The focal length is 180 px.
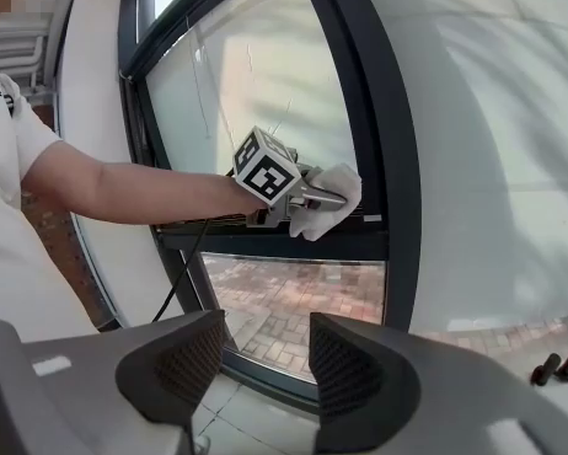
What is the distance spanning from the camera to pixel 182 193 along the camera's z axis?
0.240 meters

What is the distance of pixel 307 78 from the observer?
408 millimetres

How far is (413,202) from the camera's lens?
282 mm

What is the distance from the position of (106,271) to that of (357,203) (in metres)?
0.836

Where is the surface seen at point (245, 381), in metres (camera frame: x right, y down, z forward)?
(-0.170, 0.742, 0.735)

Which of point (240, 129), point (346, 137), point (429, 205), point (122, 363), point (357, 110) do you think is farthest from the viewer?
point (240, 129)

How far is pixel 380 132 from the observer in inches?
10.61

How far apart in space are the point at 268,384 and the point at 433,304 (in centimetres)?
74.0

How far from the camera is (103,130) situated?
1.642 ft

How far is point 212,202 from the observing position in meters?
0.263

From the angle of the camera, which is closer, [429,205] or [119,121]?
[429,205]

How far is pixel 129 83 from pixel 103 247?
740 mm

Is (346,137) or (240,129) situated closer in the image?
(346,137)

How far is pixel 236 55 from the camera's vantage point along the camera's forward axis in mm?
440

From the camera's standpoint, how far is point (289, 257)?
1.450ft

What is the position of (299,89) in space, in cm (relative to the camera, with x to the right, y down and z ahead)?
(4.7, -36.6, 42.6)

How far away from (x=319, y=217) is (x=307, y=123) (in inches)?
11.23

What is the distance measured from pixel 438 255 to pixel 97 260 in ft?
3.408

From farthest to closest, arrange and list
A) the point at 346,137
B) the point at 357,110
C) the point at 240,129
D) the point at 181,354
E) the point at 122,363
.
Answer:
the point at 240,129
the point at 346,137
the point at 357,110
the point at 181,354
the point at 122,363

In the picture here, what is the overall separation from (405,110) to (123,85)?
1.061 meters

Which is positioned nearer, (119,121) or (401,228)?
(401,228)

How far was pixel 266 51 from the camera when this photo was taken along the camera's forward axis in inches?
16.08

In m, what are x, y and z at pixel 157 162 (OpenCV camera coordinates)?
(-0.528, -0.273, 0.659)
